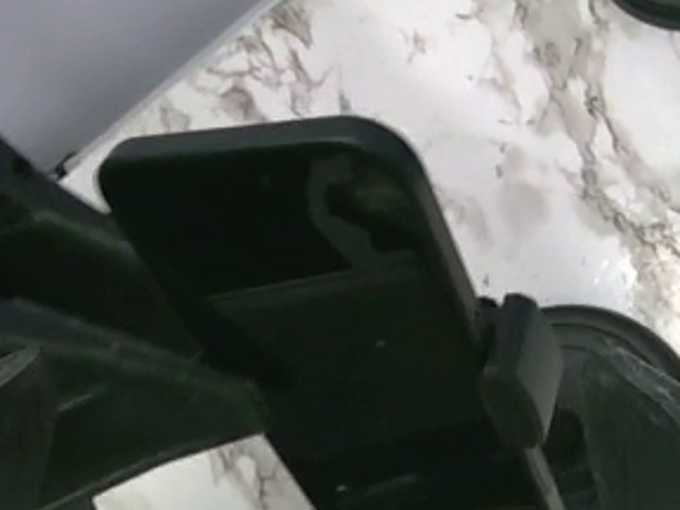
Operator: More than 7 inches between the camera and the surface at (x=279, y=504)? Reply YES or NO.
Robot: YES
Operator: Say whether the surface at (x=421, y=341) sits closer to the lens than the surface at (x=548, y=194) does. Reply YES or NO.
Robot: YES
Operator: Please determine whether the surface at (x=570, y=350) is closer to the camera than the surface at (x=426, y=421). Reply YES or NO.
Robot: NO
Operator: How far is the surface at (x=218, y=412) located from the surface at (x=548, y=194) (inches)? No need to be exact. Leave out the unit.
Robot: 10
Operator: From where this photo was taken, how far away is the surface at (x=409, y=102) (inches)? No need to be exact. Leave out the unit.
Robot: 19
